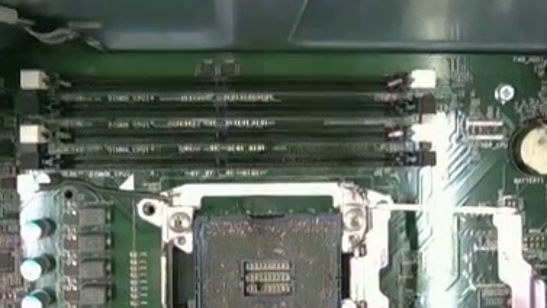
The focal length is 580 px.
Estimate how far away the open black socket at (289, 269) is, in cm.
23.1
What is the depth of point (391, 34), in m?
0.214
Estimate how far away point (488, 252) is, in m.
0.239
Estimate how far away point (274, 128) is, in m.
0.232
